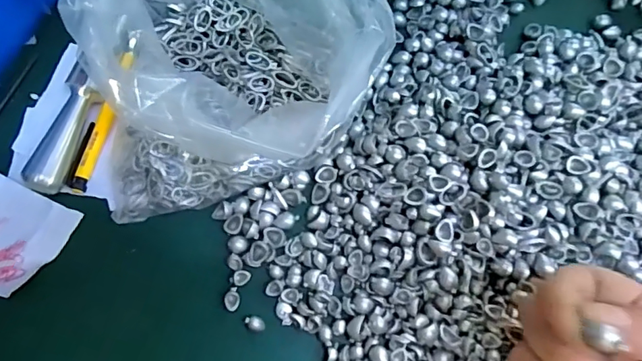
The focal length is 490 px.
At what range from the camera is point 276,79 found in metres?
0.275

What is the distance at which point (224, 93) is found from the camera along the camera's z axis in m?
0.260

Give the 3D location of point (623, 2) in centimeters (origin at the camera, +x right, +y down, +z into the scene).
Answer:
(20.1, -12.1, 34.6)

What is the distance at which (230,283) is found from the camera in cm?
26.3

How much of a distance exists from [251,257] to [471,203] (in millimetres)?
122

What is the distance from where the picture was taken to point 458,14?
321 mm

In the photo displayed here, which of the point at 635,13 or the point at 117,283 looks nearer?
the point at 117,283

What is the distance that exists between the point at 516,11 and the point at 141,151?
0.260m

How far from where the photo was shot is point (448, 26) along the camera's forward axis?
0.319 meters

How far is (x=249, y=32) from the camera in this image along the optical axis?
0.906 ft

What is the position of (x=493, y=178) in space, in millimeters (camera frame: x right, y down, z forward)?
(90, -2, 276)

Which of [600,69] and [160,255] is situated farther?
[600,69]

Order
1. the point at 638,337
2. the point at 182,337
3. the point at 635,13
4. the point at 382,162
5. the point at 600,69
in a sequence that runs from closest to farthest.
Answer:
the point at 638,337 → the point at 182,337 → the point at 382,162 → the point at 600,69 → the point at 635,13

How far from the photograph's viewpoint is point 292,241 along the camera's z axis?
27.3 centimetres

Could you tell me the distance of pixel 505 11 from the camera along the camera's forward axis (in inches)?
13.10

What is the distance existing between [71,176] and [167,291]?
0.271 ft

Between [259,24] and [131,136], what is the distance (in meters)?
0.098

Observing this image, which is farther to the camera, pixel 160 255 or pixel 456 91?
pixel 456 91

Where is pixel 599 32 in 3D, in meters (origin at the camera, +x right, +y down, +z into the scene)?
(0.182, -0.099, 0.340)

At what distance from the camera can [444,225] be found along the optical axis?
0.898ft

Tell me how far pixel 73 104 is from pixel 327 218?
0.156 metres

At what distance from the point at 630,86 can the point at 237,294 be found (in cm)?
26.8

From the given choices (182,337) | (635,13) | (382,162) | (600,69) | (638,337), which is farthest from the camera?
(635,13)
